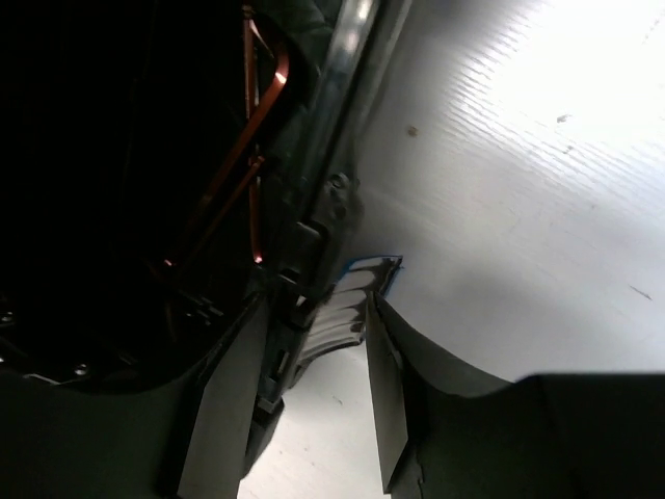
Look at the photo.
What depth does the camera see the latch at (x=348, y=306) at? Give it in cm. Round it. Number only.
23
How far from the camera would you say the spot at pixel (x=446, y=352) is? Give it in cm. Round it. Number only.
9
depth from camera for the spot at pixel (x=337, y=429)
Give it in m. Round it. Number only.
0.30
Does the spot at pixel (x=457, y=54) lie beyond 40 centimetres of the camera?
No
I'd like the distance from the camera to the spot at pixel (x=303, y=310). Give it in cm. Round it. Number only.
15
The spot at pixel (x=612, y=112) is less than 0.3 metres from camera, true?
Yes
